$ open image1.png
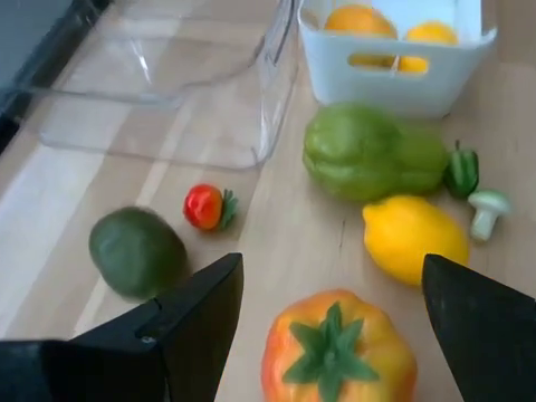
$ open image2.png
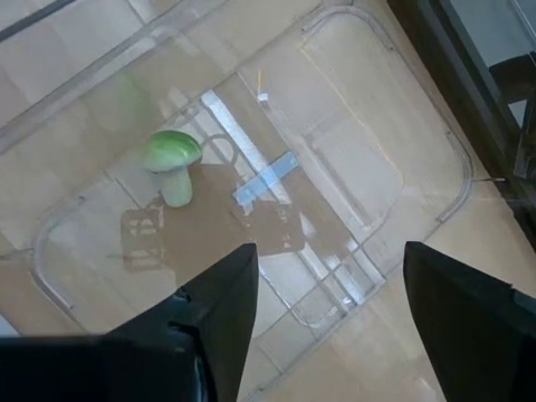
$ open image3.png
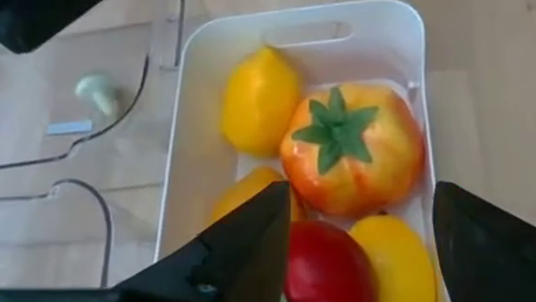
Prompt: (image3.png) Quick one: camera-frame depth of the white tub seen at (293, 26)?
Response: About 262 mm

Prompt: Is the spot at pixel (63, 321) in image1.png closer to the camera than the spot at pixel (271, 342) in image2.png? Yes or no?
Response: No

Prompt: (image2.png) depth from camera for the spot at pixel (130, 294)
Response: About 188 mm

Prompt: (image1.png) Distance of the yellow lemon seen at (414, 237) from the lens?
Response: About 206 mm

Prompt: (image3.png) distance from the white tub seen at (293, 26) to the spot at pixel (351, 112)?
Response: About 68 mm

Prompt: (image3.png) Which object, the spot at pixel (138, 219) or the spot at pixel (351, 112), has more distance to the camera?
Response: The spot at pixel (138, 219)

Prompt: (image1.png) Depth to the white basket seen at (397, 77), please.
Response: About 263 mm

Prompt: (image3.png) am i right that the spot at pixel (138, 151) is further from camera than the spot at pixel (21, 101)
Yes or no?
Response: No

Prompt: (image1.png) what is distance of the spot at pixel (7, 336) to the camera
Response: About 264 mm

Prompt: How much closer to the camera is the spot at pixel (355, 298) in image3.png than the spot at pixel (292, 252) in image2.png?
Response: 31 mm

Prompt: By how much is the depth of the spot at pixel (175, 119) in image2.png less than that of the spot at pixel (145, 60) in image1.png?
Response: 191 mm

